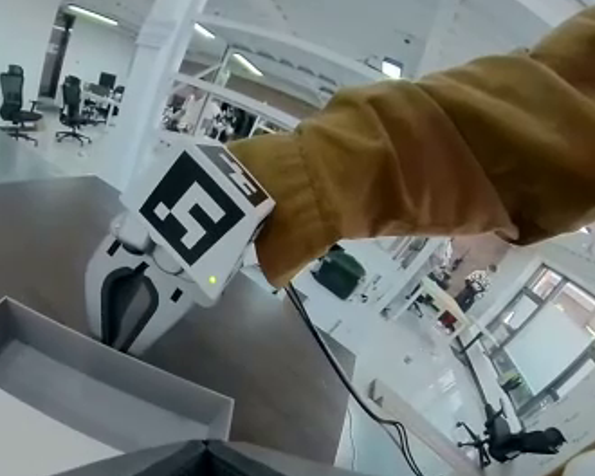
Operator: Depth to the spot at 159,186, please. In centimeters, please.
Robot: Approx. 14 cm
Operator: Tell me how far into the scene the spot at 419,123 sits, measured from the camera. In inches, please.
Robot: Approx. 9 in
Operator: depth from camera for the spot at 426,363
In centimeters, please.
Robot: Approx. 386 cm
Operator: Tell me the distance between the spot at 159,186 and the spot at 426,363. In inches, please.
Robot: Approx. 182 in
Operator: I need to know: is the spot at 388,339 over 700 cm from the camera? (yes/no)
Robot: No
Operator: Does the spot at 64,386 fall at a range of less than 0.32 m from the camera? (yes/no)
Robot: Yes
